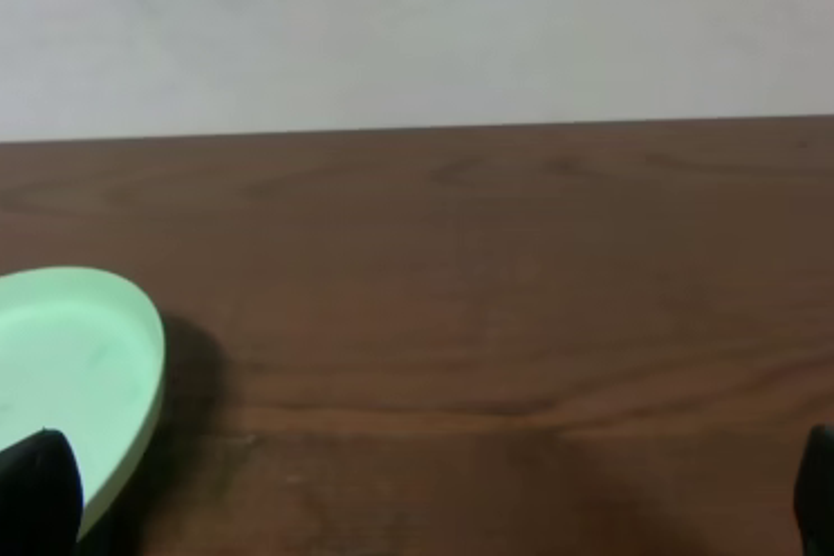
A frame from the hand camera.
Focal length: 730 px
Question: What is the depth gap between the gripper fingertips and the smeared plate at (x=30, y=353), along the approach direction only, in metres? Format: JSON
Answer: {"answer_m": 0.224}

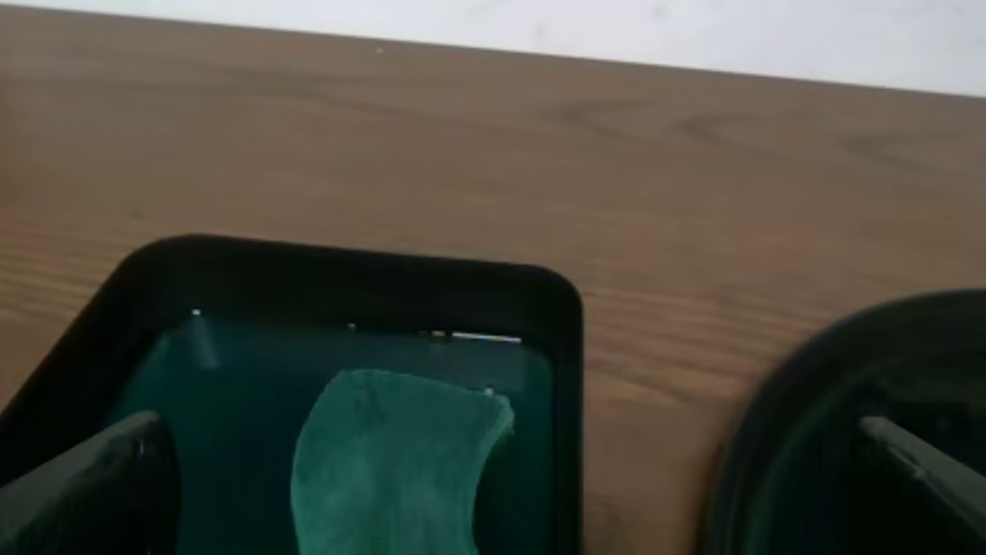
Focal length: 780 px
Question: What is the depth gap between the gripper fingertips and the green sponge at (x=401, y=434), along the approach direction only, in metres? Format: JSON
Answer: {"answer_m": 0.123}

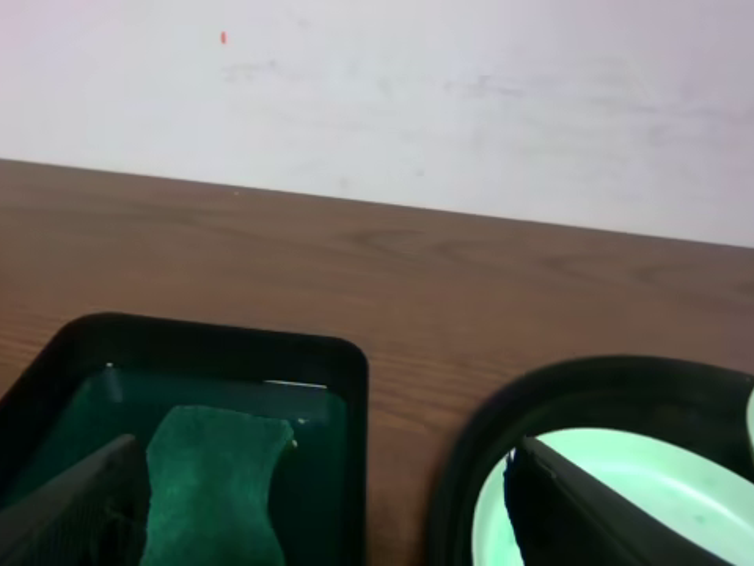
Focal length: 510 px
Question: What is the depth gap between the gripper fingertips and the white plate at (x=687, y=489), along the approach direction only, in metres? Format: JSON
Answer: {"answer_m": 0.127}

